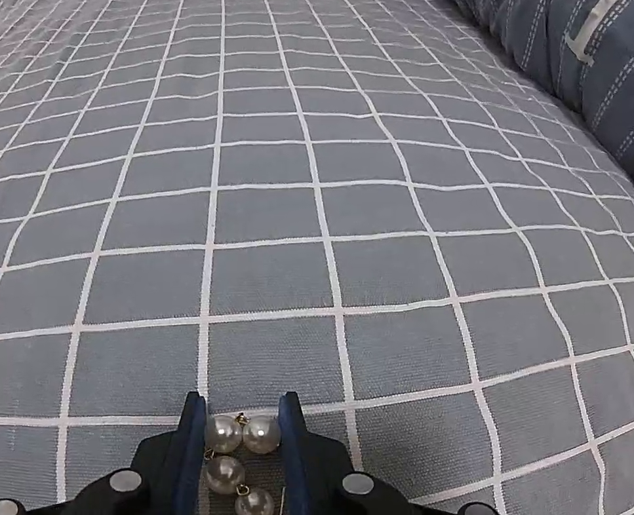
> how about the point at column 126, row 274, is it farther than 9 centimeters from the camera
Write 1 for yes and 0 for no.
1
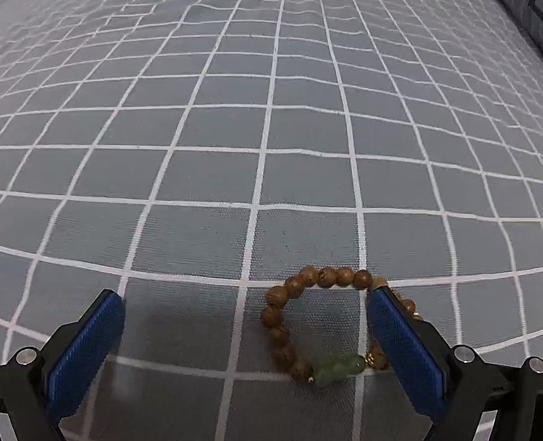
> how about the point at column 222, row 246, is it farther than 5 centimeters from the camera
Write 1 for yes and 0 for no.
1
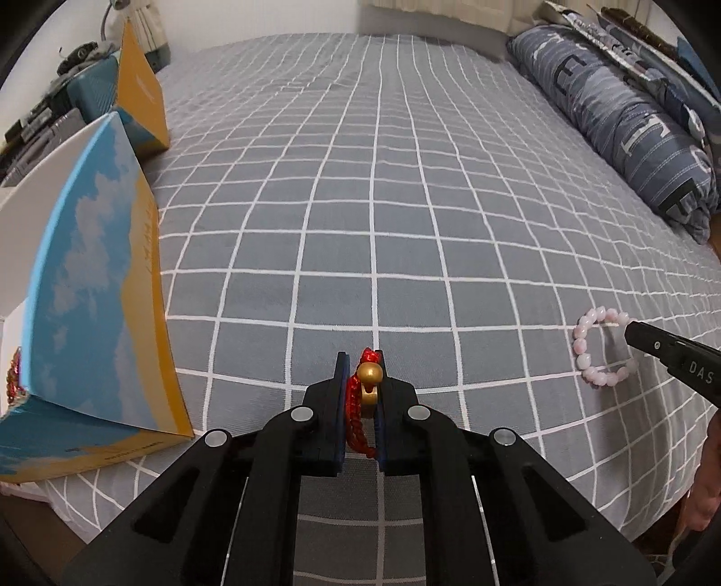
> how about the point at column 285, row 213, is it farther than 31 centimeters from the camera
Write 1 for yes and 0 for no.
0
